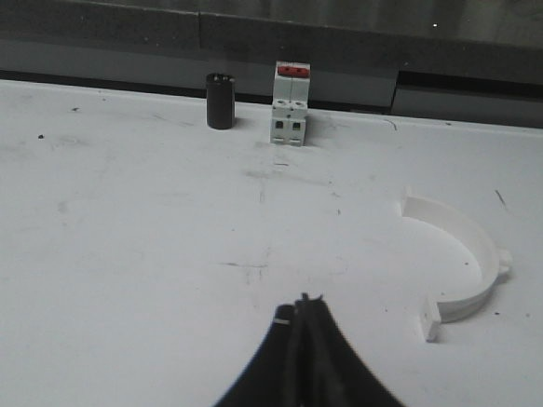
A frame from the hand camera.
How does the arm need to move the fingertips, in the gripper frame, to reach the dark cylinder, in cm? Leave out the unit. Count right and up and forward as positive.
[-8.2, 2.9, 38.5]
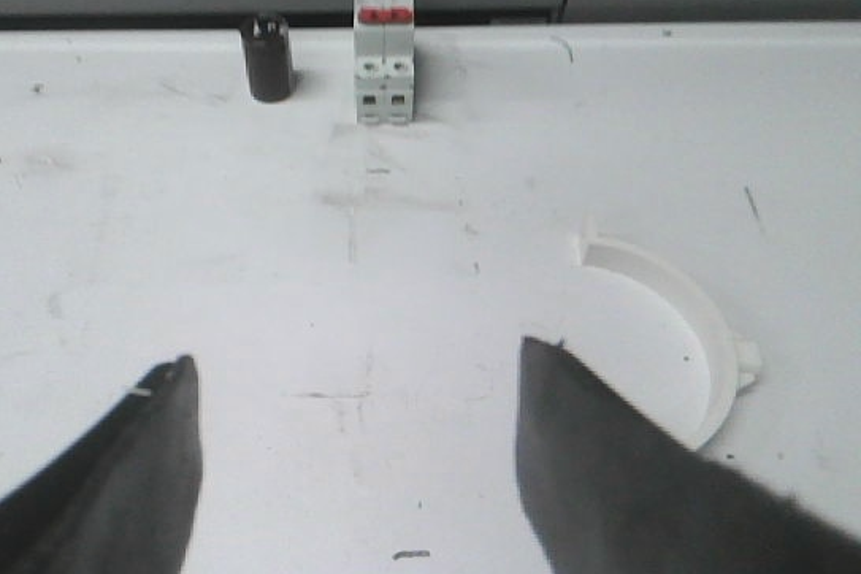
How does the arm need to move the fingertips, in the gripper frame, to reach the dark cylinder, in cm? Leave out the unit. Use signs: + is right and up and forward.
[-5.7, 0.1, 37.8]
